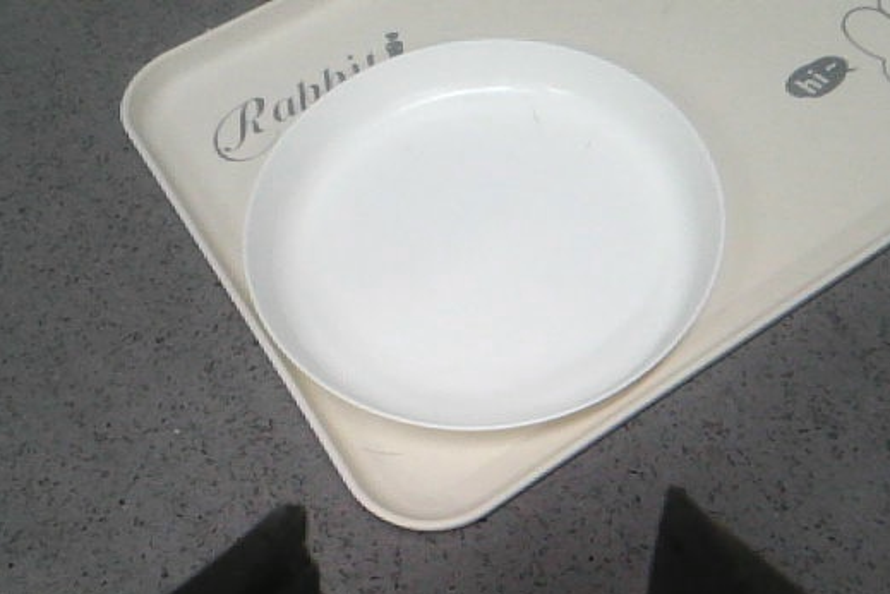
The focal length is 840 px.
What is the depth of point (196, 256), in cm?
34.6
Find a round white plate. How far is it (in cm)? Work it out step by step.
Pixel: (484, 232)
Edge pixels: (244, 235), (722, 235)
Span in pixels = 722 - 244 = 478 px
Actual span: about 18.1 cm
Depth = focal length * actual span / span in pixels = 840 * 18.1 / 478 = 31.8 cm
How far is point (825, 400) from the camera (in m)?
0.295
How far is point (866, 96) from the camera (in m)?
0.356
